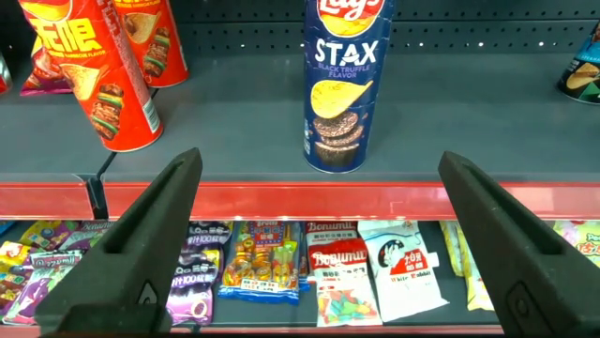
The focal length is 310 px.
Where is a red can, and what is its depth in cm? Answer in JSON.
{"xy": [78, 28], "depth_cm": 25.0}
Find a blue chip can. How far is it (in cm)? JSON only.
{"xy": [579, 79], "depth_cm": 39.2}
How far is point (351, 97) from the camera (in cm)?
24.1
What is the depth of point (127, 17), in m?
0.37
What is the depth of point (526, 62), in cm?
48.4
